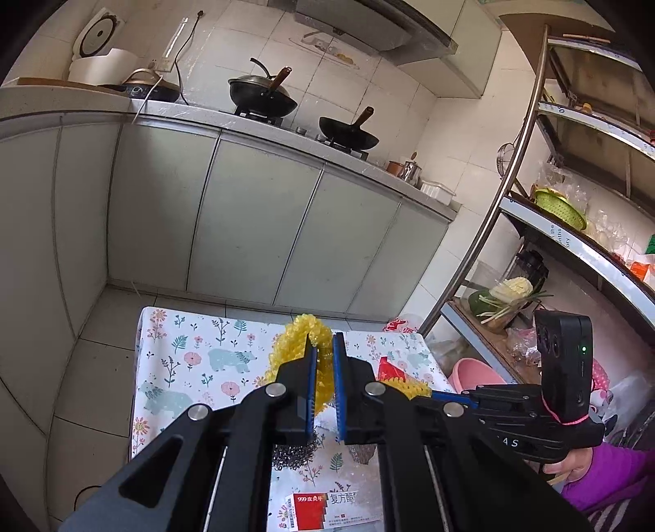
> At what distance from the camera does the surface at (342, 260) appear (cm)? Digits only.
111.8
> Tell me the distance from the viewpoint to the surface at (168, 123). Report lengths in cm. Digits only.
58.5
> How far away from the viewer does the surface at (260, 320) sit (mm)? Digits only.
1098
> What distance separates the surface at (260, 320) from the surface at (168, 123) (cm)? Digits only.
88.7
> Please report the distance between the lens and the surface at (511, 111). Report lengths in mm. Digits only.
840
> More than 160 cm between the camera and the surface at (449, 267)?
nope
